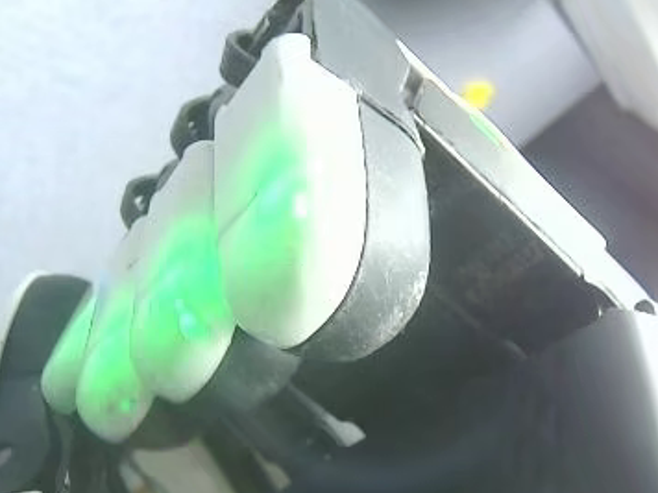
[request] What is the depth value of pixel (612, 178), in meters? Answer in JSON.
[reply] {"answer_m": 0.85}
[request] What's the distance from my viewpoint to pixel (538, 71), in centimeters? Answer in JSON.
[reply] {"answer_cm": 66}
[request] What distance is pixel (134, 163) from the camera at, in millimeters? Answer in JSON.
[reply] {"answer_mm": 378}
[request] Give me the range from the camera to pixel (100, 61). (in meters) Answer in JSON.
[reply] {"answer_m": 0.30}
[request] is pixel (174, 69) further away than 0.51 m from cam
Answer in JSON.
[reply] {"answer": false}
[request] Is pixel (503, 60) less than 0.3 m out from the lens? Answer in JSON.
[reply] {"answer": false}
